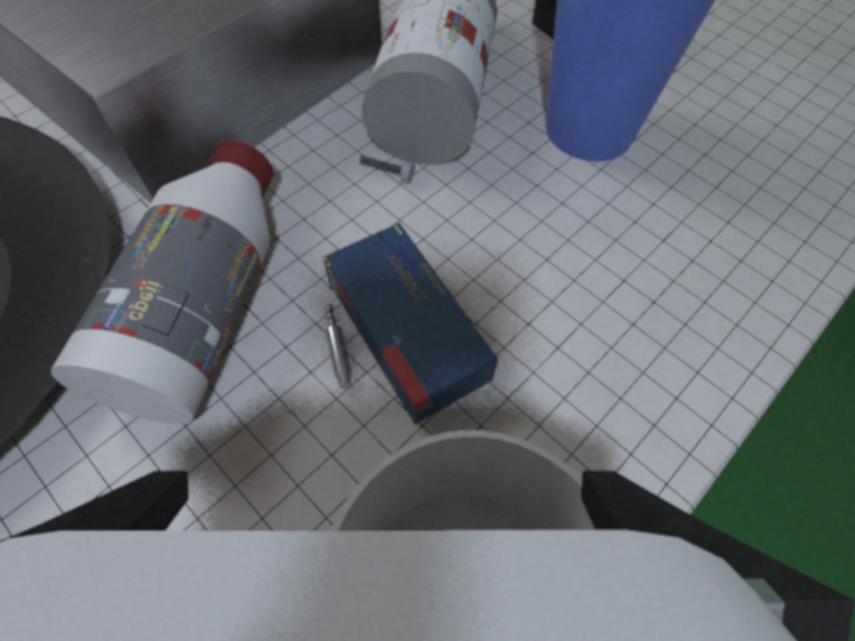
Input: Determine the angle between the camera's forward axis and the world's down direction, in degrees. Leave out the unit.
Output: 30
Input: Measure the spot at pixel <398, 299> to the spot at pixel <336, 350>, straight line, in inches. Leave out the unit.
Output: 1.5
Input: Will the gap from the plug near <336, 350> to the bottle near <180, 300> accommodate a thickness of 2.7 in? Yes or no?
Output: no
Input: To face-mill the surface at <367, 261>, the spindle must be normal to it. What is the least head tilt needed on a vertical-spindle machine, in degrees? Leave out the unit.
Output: 0
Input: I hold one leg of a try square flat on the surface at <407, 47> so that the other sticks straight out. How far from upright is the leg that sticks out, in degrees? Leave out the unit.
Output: 18
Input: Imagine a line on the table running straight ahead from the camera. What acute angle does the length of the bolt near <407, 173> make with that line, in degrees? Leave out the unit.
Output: 70
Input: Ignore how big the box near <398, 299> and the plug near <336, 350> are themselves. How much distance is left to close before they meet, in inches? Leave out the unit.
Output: 0.2
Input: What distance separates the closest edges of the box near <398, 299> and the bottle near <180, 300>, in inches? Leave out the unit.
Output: 1.1
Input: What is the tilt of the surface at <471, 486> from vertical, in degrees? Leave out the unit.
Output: 1
